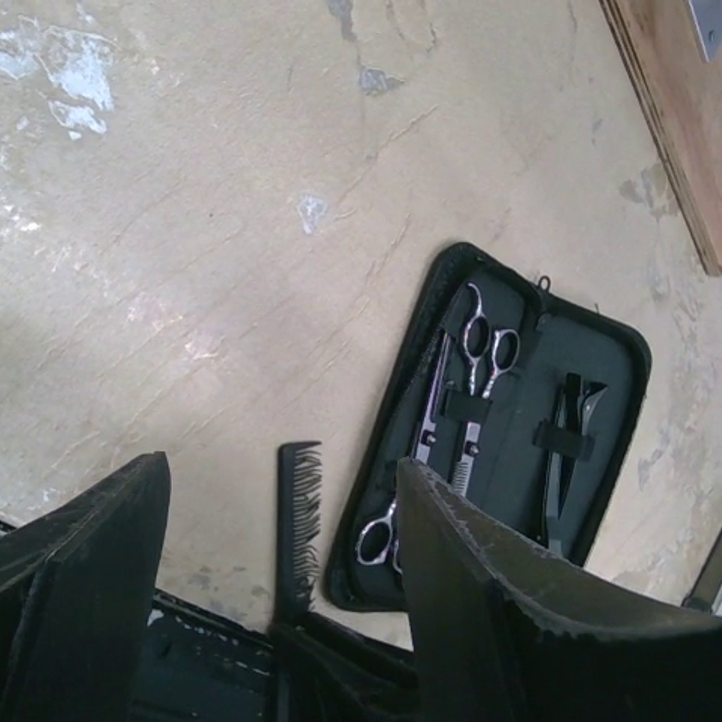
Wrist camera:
Because of the black case at <581, 342>, which side of the frame is the risky lane, left or right?
right
If the robot shifts sideways to the camera's right, does it go away from or toward the black case at <581, 342>?
toward
